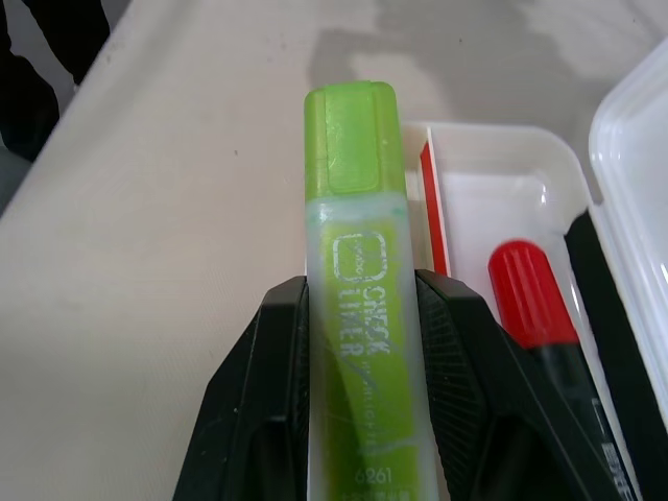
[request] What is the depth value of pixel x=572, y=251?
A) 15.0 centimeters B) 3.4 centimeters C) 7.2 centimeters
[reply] A) 15.0 centimeters
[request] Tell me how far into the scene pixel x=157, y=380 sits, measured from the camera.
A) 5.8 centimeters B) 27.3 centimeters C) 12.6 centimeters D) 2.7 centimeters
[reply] C) 12.6 centimeters
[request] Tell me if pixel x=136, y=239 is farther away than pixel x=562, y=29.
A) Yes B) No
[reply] B) No
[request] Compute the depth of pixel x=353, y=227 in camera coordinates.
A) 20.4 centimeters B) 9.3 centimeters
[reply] B) 9.3 centimeters
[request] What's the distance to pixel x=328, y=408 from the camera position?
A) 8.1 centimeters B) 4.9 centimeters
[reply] A) 8.1 centimeters
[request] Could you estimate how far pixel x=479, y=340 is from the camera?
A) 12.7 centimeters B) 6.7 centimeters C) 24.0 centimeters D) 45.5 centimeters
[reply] B) 6.7 centimeters
